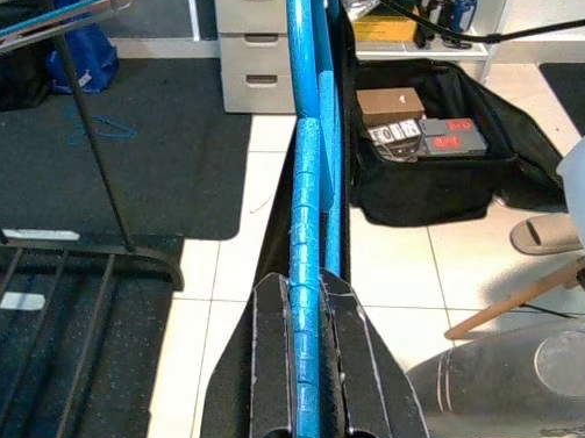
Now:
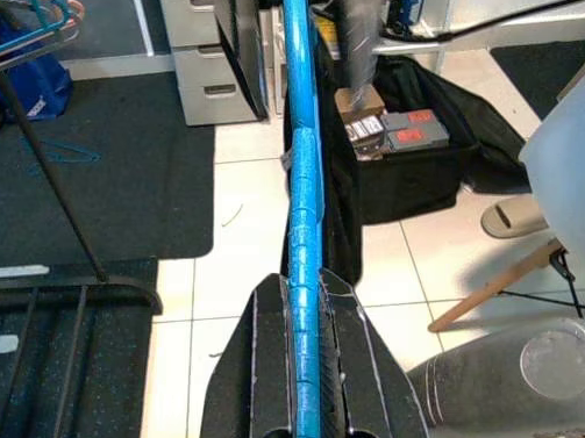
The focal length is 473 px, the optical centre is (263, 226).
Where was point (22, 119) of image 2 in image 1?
[77, 87]
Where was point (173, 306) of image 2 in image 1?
[195, 284]
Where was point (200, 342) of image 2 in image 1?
[216, 322]
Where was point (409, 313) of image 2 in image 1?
[428, 317]
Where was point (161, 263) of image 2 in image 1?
[186, 241]
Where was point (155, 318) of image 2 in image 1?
[176, 294]
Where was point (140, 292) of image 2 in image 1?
[164, 267]
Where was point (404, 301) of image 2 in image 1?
[422, 305]
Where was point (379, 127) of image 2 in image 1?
[417, 131]
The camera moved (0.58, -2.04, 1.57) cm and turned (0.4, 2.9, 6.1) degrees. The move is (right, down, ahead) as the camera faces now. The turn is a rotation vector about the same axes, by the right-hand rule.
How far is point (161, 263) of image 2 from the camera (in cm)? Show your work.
Match in image 1: (186, 241)
Lens distortion: small
Corrected for the turn = (186, 241) rotated by (-0.4, -2.9, -6.1) degrees = (163, 254)
Disparity in y = 254 - 263 = -9 px, too small to triangulate
Estimated depth ~ 123.6 cm
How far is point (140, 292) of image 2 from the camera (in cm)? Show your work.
Match in image 1: (164, 267)
Lens distortion: small
Corrected for the turn = (164, 267) rotated by (-0.4, -2.9, -6.1) degrees = (144, 283)
Disparity in y = 283 - 292 = -9 px, too small to triangulate
Estimated depth ~ 113.6 cm
